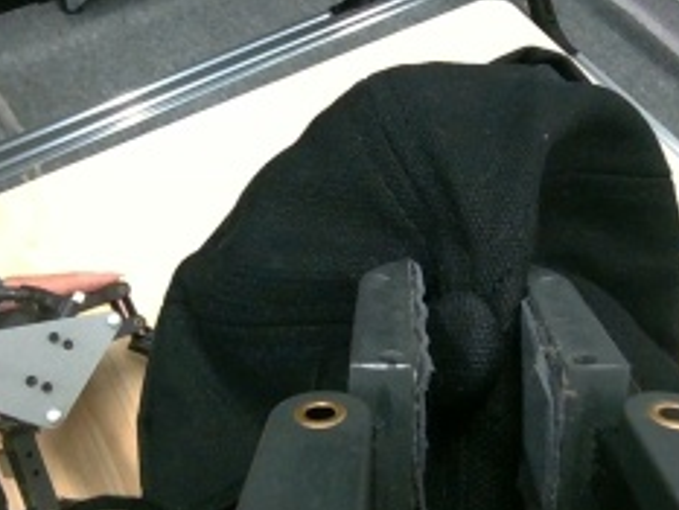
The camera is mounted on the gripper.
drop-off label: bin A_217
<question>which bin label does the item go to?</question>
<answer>It goes to bin A_217.</answer>
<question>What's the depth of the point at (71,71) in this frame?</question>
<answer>1.42 m</answer>
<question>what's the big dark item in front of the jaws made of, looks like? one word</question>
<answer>Fabric</answer>
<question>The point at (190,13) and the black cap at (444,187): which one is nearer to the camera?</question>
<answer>the black cap at (444,187)</answer>
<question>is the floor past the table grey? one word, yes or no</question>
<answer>Yes</answer>
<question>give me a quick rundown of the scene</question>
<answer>Two dark gripper jaws are open in front of a large black cloth item with visible seams and folds. It's on a pale tabletop with a shiny metal rail along the far edge and grey floor beyond. At the left edge there's a light grey plate with small holes, attached to some black hardware.</answer>
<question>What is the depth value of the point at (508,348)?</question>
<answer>0.10 m</answer>
